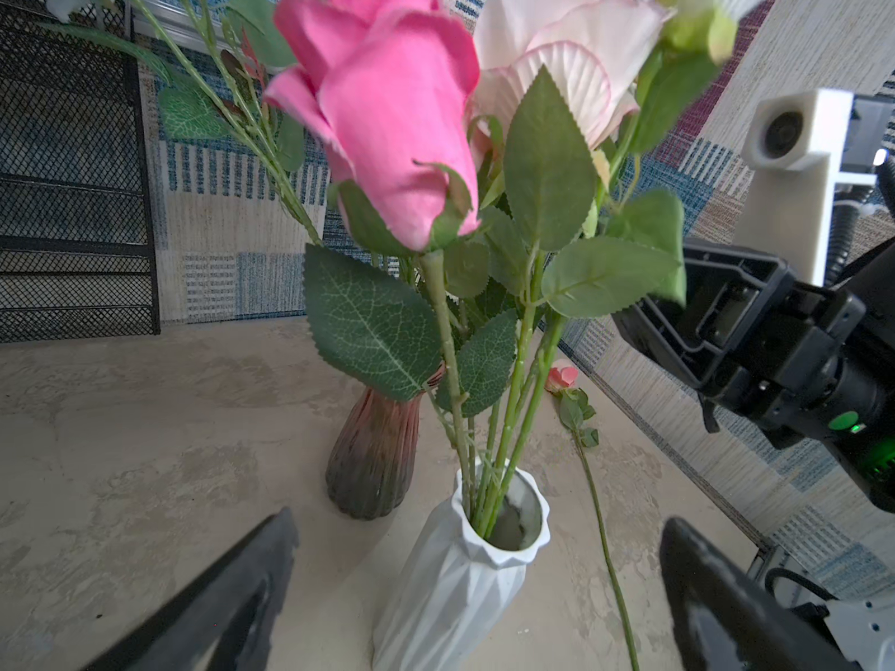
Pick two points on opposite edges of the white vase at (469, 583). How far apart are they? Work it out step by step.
Real size ≈ 7.5 cm
Edge pixels: (413, 548), (507, 607)
Apparent size = sqrt((507 - 413)^2 + (607 - 548)^2) = 111 px
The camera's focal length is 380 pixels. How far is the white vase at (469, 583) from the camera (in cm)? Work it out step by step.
Depth = focal length * real size / apparent size = 380 * 7.5 / 111 = 25.7 cm
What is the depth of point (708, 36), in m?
0.128
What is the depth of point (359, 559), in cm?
41.6
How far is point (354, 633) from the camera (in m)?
0.365
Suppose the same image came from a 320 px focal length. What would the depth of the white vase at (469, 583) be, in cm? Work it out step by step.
Depth = focal length * real size / apparent size = 320 * 7.5 / 111 = 21.6 cm
